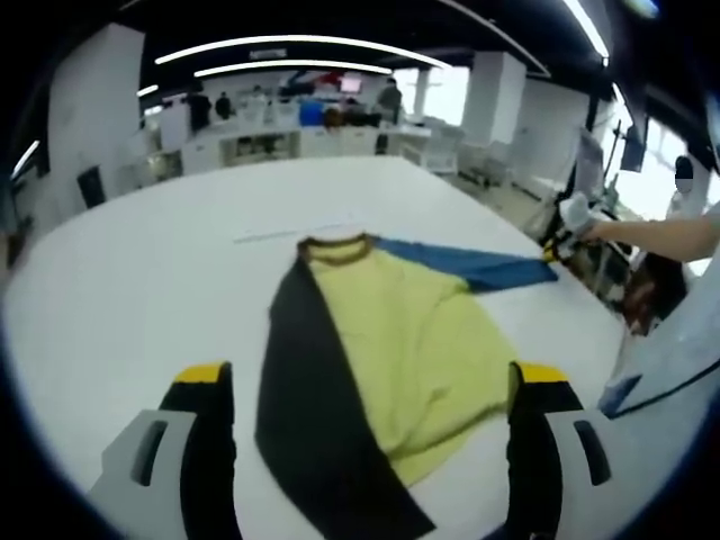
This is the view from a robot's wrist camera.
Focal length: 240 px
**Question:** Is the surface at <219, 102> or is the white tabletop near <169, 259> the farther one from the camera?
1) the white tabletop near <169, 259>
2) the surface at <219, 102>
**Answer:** 2

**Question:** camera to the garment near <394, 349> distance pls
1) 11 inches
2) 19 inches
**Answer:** 1

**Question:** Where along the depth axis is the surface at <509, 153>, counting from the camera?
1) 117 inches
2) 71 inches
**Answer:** 1

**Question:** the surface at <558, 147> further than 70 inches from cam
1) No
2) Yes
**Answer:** 2

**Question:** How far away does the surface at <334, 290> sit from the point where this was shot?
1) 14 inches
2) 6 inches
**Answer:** 1

